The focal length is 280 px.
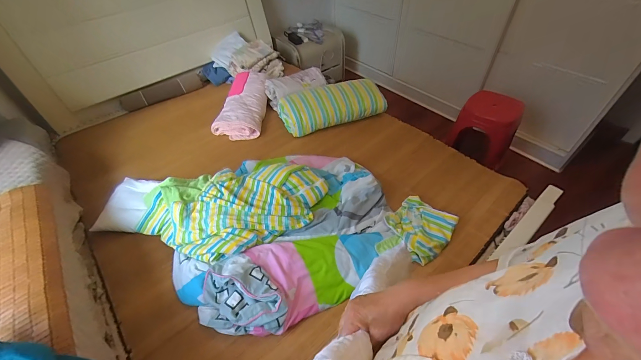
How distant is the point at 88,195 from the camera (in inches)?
51.59

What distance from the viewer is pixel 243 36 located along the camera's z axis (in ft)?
6.74

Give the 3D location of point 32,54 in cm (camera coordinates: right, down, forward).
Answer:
(-147.7, -64.1, 144.0)

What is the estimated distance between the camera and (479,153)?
1.77 m

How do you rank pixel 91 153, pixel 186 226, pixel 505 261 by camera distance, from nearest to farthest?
pixel 505 261 → pixel 186 226 → pixel 91 153

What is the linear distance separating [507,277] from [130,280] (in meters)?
1.14

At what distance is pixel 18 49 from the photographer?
140.5 centimetres

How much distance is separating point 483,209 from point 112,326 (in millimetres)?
1371

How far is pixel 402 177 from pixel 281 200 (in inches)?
24.04

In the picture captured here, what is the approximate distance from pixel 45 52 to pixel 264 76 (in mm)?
1127

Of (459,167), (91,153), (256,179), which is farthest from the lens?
(91,153)

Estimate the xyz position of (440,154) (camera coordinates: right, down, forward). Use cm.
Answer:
(56.9, -12.2, 133.4)

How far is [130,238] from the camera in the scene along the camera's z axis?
1.10 metres

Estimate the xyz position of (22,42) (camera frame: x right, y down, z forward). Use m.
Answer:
(-1.491, -0.689, 1.407)

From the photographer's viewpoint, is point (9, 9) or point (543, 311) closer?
point (543, 311)

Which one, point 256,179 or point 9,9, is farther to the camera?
point 9,9

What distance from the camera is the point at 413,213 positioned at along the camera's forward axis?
1.09 meters

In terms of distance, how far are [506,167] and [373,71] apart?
4.832 ft

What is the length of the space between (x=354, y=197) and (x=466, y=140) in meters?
0.97

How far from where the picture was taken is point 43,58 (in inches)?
57.70

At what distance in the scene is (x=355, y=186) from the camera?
1149 mm

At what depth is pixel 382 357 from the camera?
1.217 feet

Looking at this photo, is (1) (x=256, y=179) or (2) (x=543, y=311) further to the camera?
(1) (x=256, y=179)
